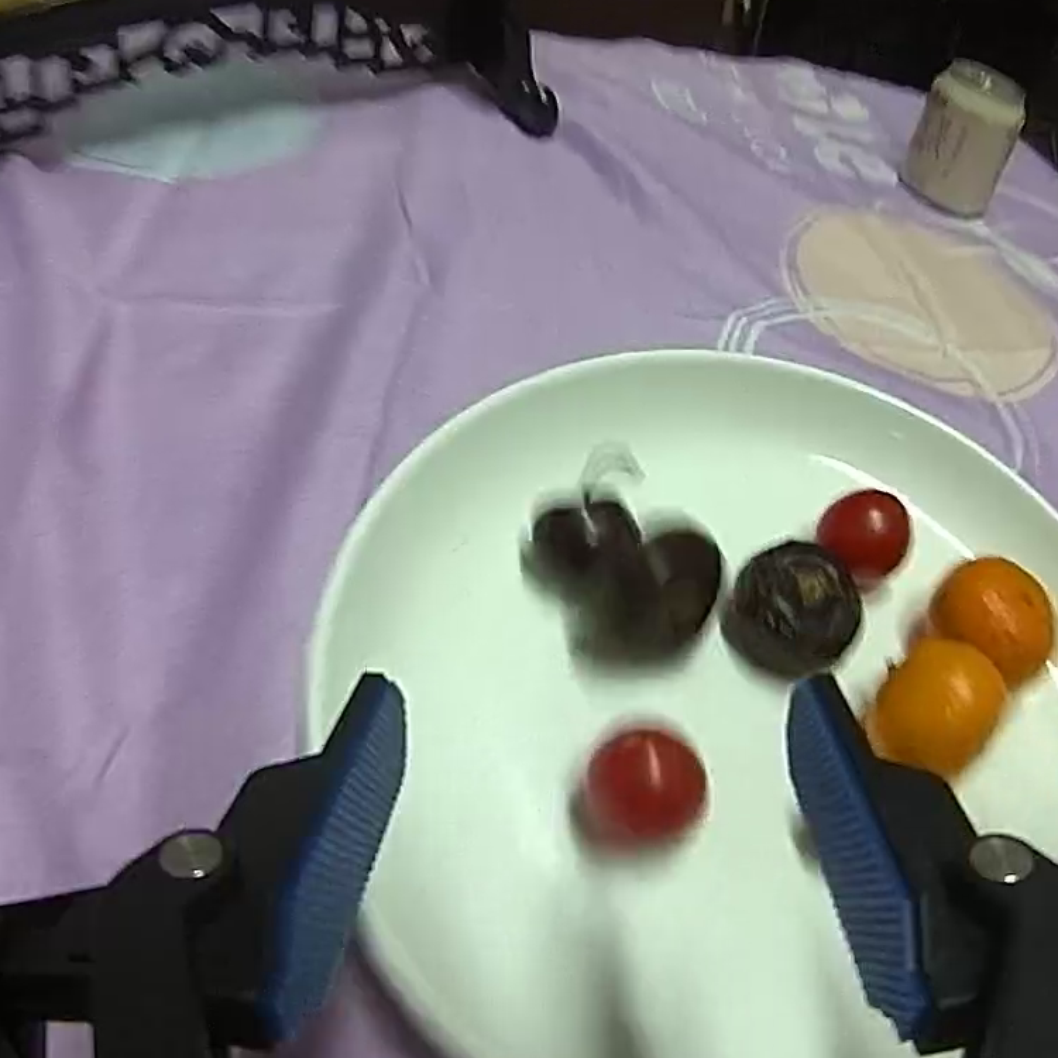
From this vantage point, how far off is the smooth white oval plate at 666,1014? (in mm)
172

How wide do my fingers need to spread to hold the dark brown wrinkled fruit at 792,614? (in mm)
38

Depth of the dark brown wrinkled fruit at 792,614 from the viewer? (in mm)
236

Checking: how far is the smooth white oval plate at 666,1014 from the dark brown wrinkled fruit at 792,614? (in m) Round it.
0.11

